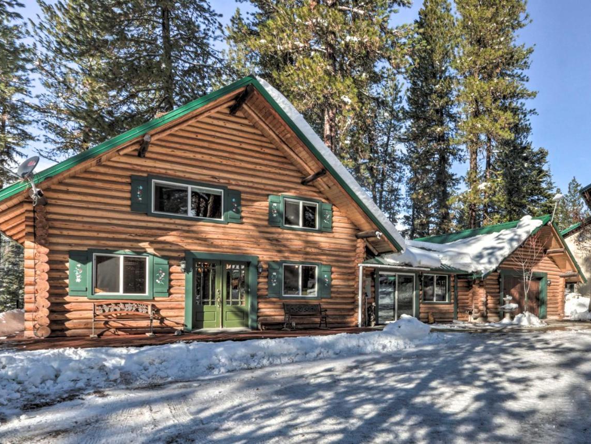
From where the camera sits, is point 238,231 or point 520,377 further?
point 238,231

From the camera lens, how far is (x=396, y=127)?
3808 centimetres

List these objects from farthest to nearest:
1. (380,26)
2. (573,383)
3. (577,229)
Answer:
(577,229) → (380,26) → (573,383)

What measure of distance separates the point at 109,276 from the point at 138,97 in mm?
10684

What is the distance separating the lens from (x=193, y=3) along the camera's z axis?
749 inches

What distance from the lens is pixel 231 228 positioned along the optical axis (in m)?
12.8

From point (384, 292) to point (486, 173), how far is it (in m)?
15.1

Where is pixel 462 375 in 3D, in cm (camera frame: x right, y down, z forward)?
(280, 257, 730)

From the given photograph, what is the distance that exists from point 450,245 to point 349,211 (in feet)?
31.0

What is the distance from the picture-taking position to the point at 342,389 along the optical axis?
641cm

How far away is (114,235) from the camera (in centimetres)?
1120

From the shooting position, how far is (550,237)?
20.7 m

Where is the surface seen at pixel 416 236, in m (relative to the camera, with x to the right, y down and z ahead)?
(11.33, 1.32, 40.88)

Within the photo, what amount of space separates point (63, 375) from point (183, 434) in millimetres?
3358

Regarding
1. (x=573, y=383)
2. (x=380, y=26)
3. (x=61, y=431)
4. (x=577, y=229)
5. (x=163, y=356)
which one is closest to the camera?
(x=61, y=431)

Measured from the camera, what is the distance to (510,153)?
102 ft

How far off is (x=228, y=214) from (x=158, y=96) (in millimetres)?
11210

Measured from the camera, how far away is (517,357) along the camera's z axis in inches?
348

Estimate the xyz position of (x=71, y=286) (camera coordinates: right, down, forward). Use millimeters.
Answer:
(-5403, 1545, 10560)

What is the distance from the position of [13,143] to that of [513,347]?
1934 cm

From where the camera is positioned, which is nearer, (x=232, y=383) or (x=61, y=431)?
(x=61, y=431)

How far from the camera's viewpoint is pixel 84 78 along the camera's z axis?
18.0 meters

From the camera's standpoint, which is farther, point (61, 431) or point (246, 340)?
point (246, 340)
